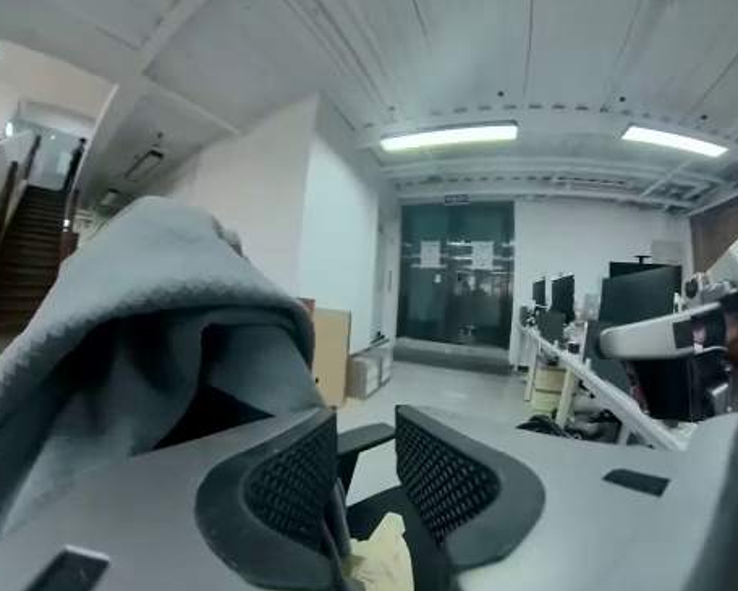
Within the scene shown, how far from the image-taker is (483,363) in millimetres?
3662

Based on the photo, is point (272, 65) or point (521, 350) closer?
point (272, 65)

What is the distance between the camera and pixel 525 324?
3.186 meters

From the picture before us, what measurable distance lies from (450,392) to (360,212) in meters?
2.349

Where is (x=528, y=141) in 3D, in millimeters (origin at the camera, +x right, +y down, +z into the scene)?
(1874, -1785, 2274)

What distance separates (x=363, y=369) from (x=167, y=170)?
4368mm

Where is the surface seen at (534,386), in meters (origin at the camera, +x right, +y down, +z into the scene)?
(1.747, 0.970, 2.235)

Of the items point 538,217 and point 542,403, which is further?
point 538,217

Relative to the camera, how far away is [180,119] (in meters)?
1.989

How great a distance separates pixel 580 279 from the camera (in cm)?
305.2

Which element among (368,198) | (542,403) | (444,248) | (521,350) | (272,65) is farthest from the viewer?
(444,248)

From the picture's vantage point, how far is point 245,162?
2.192 m

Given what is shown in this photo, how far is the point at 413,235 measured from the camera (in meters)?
4.235

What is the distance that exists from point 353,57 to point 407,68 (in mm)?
445

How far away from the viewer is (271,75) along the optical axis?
160.0 cm

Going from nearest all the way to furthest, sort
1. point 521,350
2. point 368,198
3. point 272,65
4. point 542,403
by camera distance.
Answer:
point 272,65, point 542,403, point 368,198, point 521,350

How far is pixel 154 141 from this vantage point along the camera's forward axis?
2286mm

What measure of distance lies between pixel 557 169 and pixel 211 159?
14.040 ft

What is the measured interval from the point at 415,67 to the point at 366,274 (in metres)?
2.196

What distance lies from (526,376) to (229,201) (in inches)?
174.98

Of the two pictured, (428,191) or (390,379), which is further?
(428,191)

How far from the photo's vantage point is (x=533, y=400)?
87.17 inches

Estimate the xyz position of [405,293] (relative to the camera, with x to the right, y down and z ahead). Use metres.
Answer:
(0.643, -0.026, 4.292)
